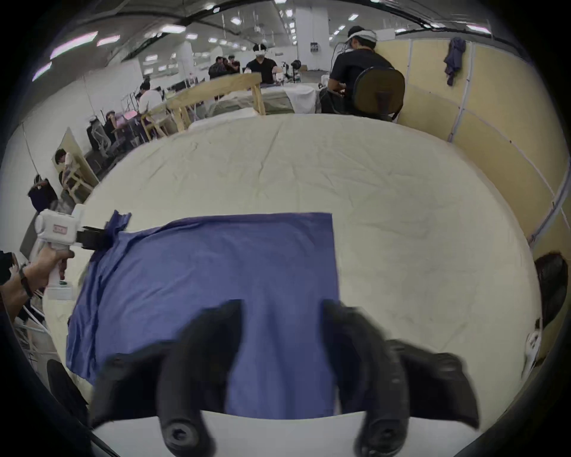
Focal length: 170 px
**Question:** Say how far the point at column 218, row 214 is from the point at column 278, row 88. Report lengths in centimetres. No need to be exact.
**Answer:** ~182 centimetres

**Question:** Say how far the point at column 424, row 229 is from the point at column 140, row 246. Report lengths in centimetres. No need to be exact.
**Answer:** ~53 centimetres

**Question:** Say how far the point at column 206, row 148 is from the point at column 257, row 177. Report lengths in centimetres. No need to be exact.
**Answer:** ~30 centimetres

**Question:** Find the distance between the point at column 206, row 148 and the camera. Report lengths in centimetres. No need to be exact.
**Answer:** ~48 centimetres

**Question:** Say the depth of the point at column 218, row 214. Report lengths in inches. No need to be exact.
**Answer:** ~11 inches

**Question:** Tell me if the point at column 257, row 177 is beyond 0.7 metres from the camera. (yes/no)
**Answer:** no

